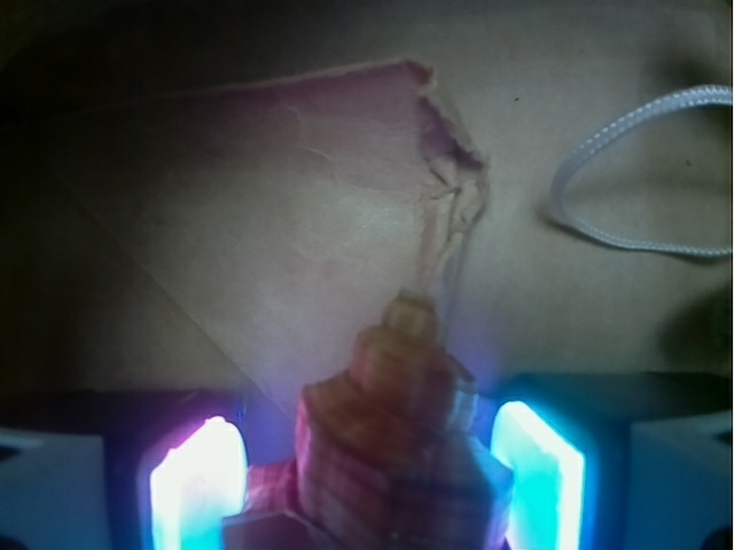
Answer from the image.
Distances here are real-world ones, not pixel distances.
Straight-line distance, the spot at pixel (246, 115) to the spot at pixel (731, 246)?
About 14.6 centimetres apart.
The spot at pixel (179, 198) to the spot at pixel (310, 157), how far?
Just about 4.2 centimetres.
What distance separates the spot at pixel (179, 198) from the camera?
Approximately 11.6 centimetres.
